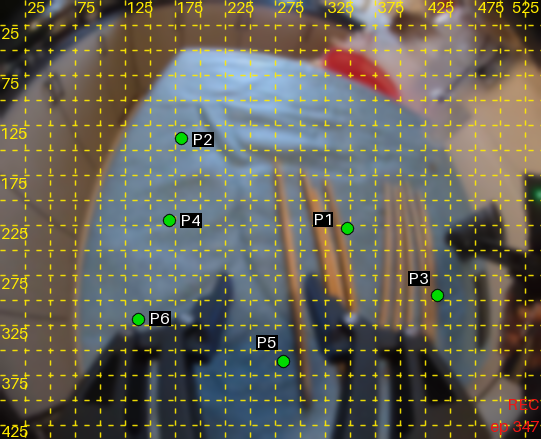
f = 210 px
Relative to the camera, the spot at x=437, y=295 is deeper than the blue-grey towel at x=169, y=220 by 4 cm.
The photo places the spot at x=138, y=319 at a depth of 13 cm.
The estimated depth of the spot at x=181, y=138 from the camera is 20 cm.
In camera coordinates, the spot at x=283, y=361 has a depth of 14 cm.
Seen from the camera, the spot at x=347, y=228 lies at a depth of 21 cm.
